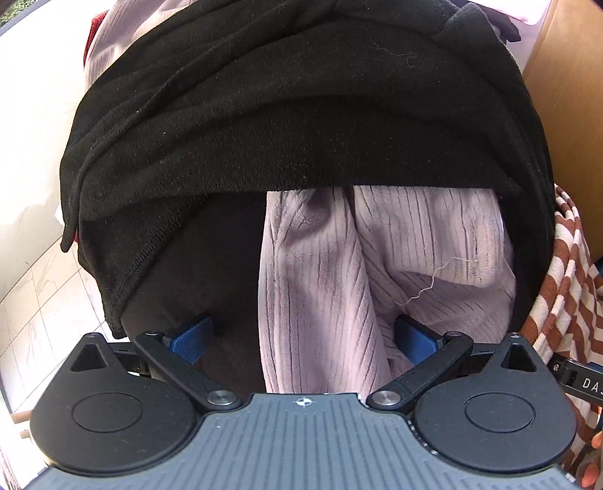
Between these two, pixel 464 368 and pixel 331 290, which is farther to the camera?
pixel 331 290

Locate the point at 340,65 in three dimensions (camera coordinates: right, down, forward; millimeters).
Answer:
(16, -76, 98)

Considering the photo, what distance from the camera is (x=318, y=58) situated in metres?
0.101

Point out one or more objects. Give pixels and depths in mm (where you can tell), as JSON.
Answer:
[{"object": "ribbed lilac garment", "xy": [339, 279], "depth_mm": 114}, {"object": "black fleece garment", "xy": [294, 112], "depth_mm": 106}, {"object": "red garment", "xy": [93, 29]}]

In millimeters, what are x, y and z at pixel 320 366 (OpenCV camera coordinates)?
(8, 55, 123)

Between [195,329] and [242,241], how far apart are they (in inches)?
1.77

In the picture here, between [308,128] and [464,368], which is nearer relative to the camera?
[464,368]

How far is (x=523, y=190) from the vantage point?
0.110 m

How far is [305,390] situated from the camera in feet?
0.407

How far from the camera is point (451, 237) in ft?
0.347

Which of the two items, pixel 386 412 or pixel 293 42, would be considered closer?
pixel 386 412

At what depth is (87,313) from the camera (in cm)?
87.3

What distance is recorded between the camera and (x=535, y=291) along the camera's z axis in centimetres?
14.6

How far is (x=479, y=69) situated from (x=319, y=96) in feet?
0.275

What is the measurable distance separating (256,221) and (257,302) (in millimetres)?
37

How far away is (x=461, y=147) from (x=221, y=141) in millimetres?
104

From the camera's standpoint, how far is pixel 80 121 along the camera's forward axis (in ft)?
0.539

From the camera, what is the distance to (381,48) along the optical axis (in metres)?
0.096
